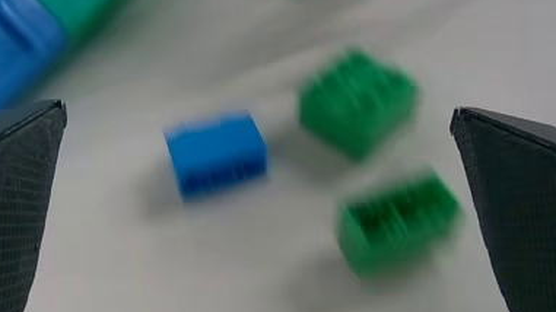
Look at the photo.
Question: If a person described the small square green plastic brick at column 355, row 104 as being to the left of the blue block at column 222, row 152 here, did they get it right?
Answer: No.

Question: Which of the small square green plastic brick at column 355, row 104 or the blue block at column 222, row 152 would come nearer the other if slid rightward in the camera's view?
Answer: The blue block.

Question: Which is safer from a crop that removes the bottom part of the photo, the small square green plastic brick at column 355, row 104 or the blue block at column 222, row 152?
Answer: The small square green plastic brick.

